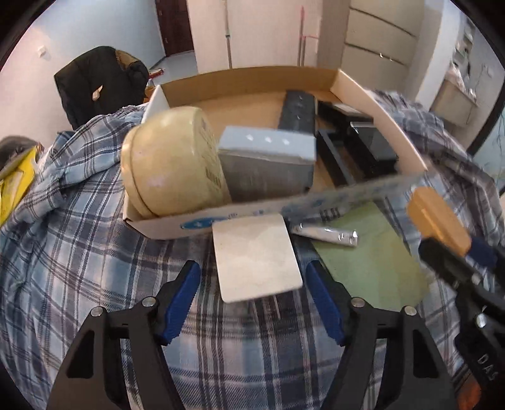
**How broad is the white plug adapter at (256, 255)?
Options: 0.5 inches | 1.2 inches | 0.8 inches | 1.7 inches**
1.7 inches

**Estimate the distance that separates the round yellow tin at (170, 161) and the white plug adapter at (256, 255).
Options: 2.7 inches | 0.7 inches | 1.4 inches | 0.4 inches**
2.7 inches

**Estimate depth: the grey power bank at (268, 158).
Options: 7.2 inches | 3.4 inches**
3.4 inches

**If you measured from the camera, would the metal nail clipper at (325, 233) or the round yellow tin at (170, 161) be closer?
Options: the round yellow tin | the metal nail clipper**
the round yellow tin

